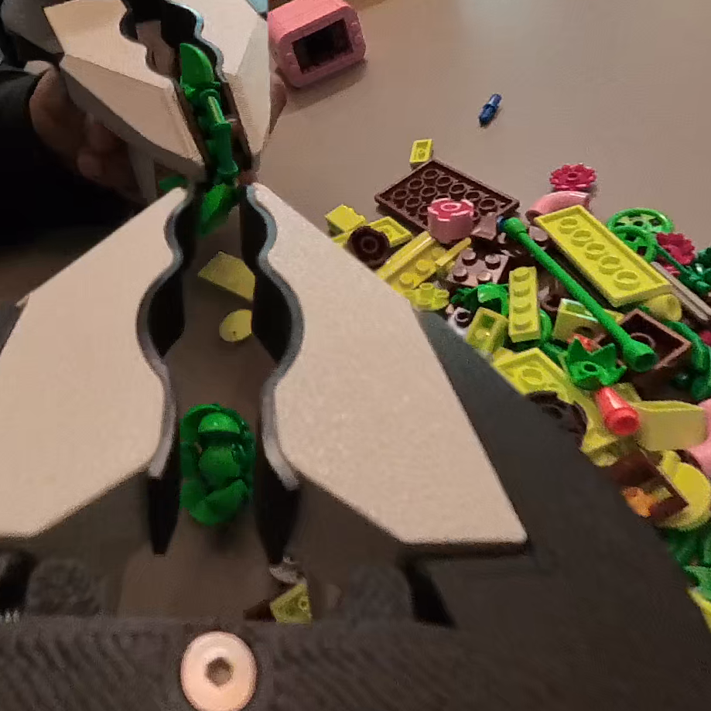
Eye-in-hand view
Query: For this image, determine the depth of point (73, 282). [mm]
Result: 92mm
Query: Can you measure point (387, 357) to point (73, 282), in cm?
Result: 5.0cm
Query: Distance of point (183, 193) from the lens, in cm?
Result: 11.8cm
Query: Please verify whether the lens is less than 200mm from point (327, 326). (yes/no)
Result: yes
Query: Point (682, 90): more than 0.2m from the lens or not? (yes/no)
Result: yes
